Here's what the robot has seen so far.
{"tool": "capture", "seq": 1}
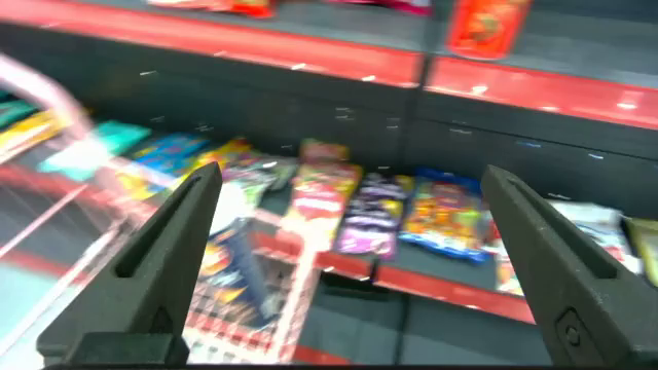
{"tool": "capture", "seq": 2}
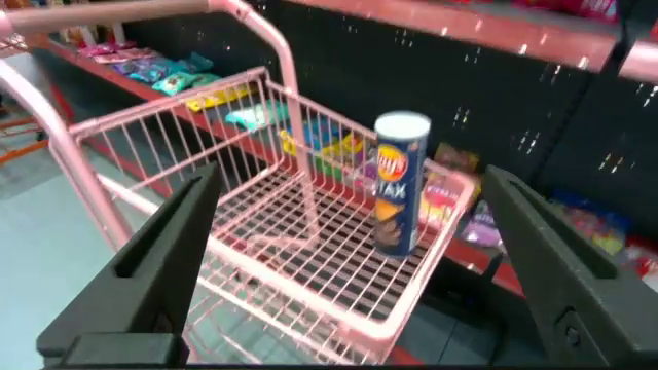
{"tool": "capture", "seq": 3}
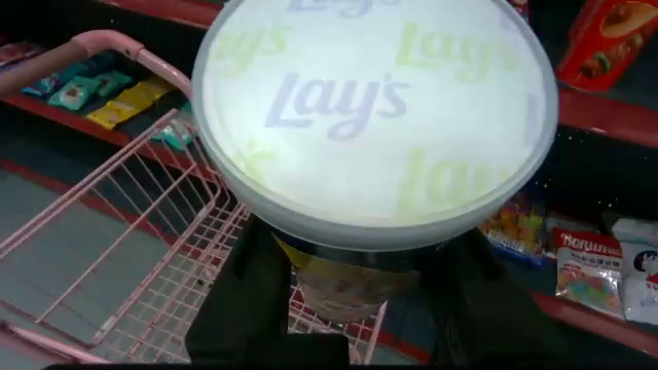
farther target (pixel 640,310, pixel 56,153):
pixel 56,153
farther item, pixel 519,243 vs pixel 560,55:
pixel 519,243
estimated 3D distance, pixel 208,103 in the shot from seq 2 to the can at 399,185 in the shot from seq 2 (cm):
88.7
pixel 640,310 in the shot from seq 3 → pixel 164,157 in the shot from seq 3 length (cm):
112.1
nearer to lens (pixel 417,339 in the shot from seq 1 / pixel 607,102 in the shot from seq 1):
pixel 607,102 in the shot from seq 1
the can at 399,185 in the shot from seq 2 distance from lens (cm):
44.6
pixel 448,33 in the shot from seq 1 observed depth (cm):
43.5
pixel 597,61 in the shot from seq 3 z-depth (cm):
39.5
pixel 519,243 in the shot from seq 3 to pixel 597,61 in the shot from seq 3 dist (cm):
42.9
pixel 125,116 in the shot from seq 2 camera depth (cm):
48.8
